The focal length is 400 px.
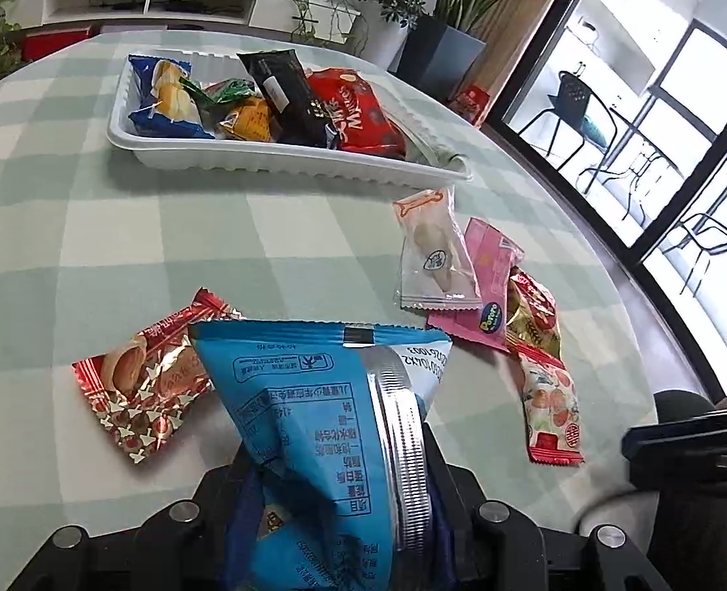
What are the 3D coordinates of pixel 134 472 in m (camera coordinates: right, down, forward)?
(-0.077, 0.059, 0.111)

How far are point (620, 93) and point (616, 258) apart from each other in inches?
70.47

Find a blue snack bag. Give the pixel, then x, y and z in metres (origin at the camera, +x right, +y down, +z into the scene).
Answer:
(324, 437), at (-0.008, 0.030, 0.082)

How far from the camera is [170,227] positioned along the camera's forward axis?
0.630ft

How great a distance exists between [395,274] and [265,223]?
0.263ft

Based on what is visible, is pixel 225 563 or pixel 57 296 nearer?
pixel 225 563

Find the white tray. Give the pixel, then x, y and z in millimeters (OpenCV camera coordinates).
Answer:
(285,159), at (-47, -86, 240)

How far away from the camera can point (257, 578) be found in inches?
3.04

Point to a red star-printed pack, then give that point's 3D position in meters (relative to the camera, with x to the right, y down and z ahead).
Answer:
(148, 384), at (-0.073, 0.029, 0.122)

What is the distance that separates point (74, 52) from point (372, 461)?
0.499 meters

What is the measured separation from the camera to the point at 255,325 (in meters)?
0.100

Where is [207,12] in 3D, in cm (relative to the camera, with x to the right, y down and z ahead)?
(-72.4, -141.3, 150.7)

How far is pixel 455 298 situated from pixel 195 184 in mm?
166

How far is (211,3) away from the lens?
1534mm

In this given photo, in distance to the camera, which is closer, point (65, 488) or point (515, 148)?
point (65, 488)

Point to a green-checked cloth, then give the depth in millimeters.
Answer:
[24,240], 147 millimeters

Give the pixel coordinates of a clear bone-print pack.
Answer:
(436, 253)

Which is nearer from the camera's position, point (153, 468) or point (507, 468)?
point (153, 468)

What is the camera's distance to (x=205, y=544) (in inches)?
2.40

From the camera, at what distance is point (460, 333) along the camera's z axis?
0.695ft

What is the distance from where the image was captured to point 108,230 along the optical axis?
0.174 meters

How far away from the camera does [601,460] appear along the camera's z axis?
0.200 meters
